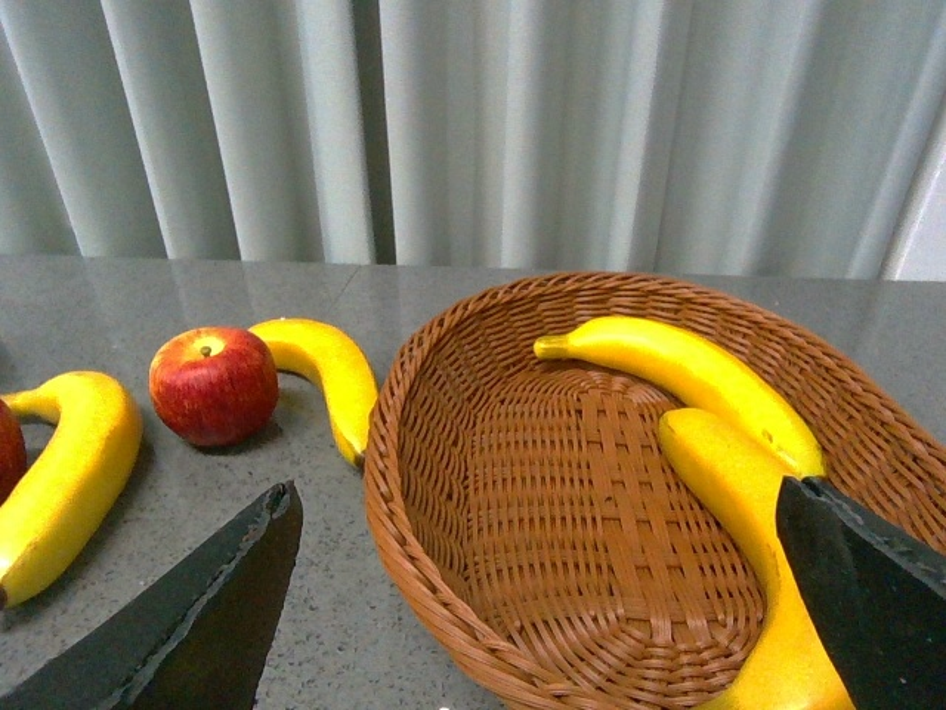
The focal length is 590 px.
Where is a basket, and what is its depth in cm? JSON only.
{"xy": [543, 540], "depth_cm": 28.1}
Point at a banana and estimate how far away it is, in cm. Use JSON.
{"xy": [74, 481], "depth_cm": 28.6}
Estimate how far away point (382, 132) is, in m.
0.587
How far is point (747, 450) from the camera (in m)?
0.282
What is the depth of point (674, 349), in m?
0.371
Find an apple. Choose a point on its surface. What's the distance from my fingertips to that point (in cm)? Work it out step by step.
Where the fingertips would meet: at (520, 494), depth ≈ 10.0 cm
Apple: at (212, 376), depth ≈ 33.0 cm
Ahead = object depth - fingertip depth = 33.0 - 10.0 = 23.0 cm
Right of the fingertips ≈ -15.5 cm
Down from the fingertips ≈ -1.4 cm
Straight-line distance = √(ahead² + right² + down²) = √(23.0² + (-15.5)² + (-1.4)²) = 27.8 cm
